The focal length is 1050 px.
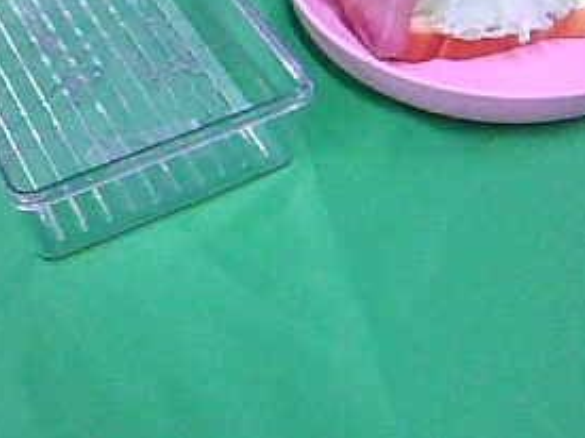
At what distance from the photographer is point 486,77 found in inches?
19.67

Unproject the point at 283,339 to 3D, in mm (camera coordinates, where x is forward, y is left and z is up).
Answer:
(416, 4, -47)

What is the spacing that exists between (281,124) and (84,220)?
97 mm

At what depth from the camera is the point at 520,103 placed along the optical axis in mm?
464

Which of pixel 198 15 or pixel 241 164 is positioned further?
pixel 198 15

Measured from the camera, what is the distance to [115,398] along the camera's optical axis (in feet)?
1.303

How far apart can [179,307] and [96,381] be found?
4.5 cm

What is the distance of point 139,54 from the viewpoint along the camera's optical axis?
51.2 centimetres

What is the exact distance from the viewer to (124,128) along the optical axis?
0.480 metres

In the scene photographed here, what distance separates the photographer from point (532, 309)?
428 mm

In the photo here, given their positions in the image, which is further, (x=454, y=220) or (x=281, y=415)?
(x=454, y=220)

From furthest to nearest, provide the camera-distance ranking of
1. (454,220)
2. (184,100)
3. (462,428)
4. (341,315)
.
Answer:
(184,100) → (454,220) → (341,315) → (462,428)

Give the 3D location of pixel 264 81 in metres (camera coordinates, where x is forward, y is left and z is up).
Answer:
(0.471, 0.012, 0.062)

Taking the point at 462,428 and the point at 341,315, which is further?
the point at 341,315

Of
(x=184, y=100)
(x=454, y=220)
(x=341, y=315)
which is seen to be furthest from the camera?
(x=184, y=100)

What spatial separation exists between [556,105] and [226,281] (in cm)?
16.4

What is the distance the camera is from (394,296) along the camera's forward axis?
429 mm

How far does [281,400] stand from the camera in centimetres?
39.9

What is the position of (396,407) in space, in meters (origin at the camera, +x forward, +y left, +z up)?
(0.400, -0.039, -0.070)

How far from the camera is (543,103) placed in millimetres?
464

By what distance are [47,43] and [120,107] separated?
0.196 feet

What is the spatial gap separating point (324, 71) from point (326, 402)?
178 mm

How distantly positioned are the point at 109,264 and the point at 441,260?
0.138m
